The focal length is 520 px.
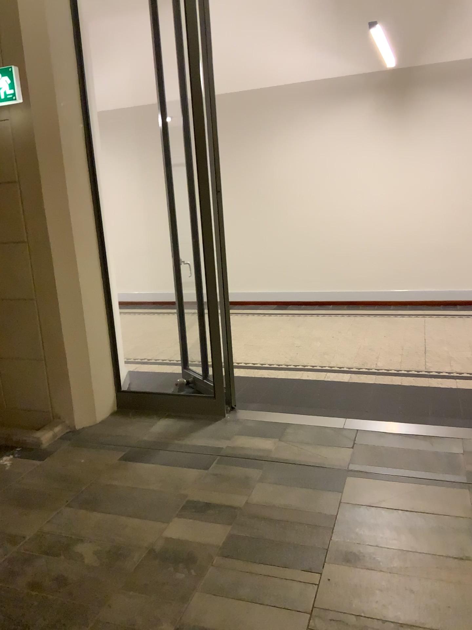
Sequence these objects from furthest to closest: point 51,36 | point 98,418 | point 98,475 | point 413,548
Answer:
1. point 98,418
2. point 51,36
3. point 98,475
4. point 413,548

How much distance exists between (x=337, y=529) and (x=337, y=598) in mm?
418

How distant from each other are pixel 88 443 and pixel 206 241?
5.02 ft

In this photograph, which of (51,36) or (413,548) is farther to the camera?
(51,36)

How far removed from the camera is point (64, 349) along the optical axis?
3568 mm

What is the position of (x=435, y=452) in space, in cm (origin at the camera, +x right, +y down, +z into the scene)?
(114, 82, 297)

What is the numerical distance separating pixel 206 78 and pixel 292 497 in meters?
2.59

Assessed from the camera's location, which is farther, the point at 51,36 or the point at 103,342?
the point at 103,342

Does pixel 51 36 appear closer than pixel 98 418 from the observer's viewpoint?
Yes

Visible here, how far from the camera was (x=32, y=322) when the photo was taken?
143 inches

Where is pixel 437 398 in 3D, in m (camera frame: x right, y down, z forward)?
(1.45, 0.65, 3.76)

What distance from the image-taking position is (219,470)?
2949 mm

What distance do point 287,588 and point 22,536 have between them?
1.27 m

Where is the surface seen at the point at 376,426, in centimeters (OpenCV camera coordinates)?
(91, 76, 338)

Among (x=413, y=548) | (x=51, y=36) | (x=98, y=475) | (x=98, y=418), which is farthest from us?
(x=98, y=418)

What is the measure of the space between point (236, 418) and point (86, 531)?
4.72ft

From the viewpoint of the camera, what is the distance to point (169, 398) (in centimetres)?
393

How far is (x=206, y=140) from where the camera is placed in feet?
11.2

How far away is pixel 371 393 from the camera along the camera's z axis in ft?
12.9

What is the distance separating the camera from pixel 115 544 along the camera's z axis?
2.35m

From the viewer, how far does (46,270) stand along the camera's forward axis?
346cm

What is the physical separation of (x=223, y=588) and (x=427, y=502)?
43.2 inches

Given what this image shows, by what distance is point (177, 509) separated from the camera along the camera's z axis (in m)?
2.60
